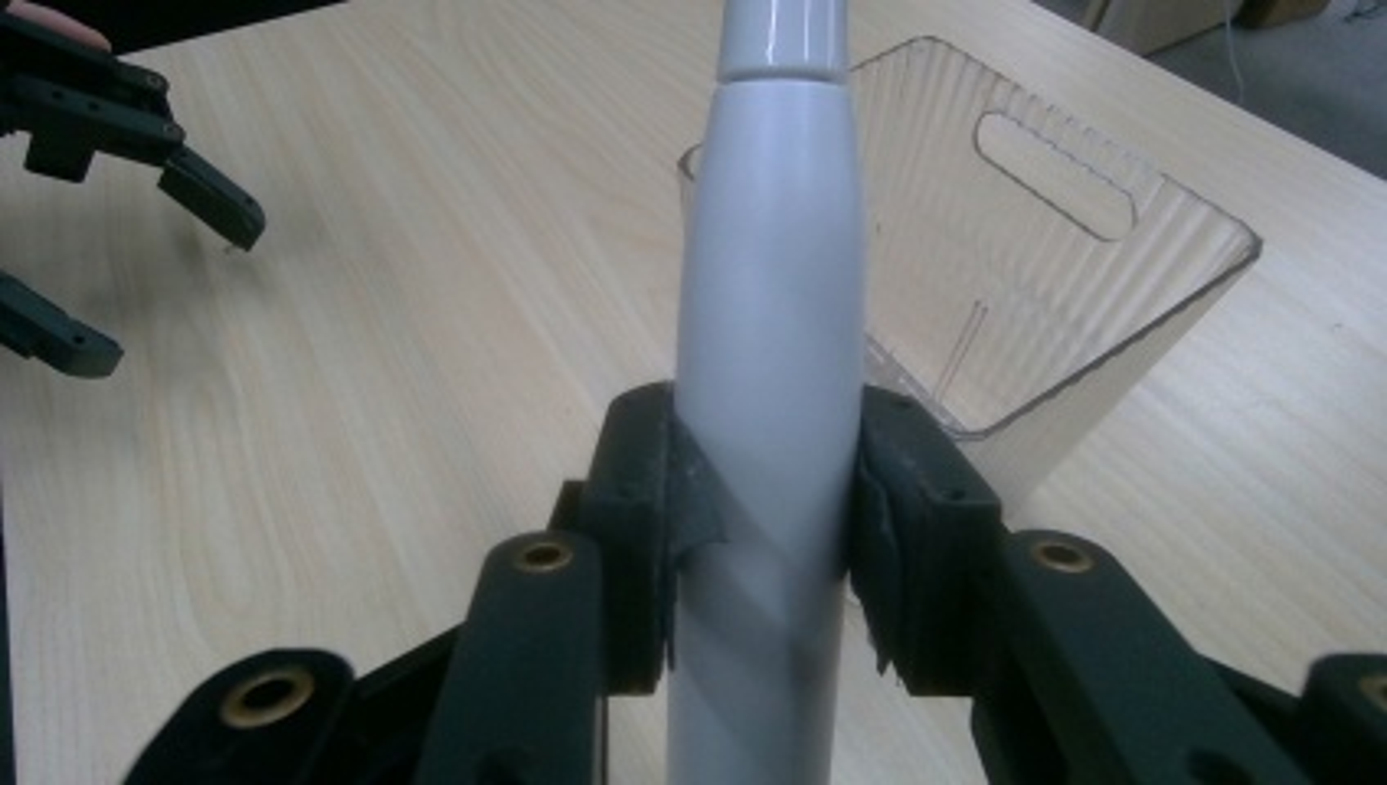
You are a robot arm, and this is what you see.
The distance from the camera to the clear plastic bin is 8.2 inches.
